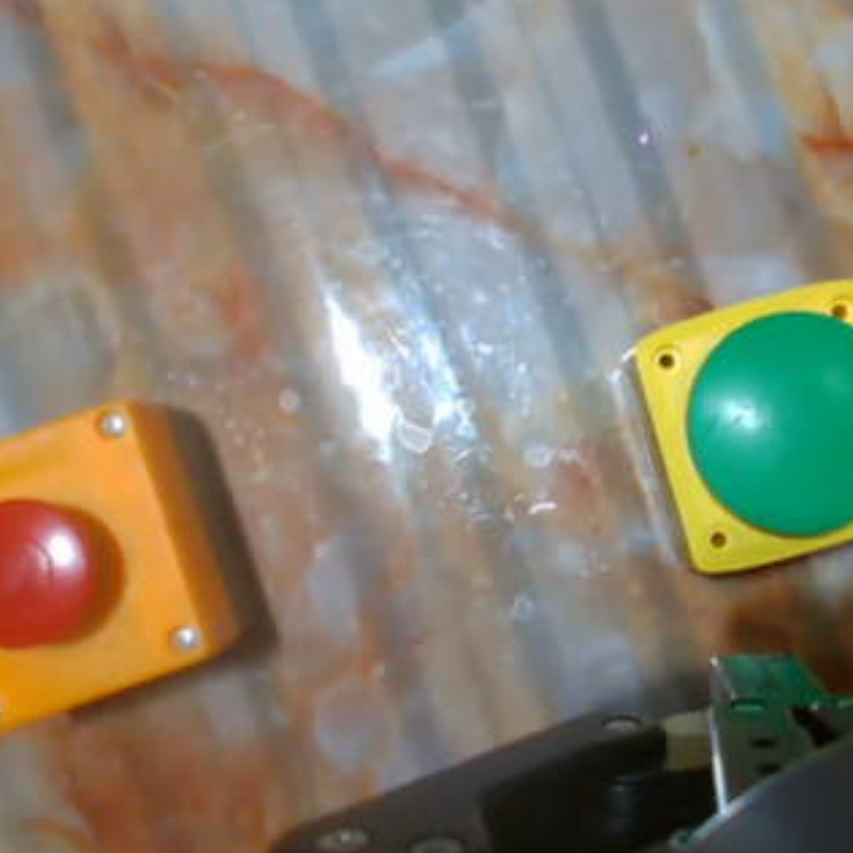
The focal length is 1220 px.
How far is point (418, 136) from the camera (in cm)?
42.0
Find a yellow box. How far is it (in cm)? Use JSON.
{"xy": [732, 545], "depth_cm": 34.9}
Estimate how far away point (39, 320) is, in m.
0.417
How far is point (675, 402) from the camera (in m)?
0.348
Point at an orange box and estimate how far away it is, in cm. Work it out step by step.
Pixel: (82, 477)
Edge pixels: (21, 433), (107, 692)
Size in the image = √((107 - 21)² + (692 - 433)²) = 273 px
True size ≈ 7.8 cm
Distance = focal length × true size / size in the image = 1220 × 7.8 / 273 = 34.9 cm
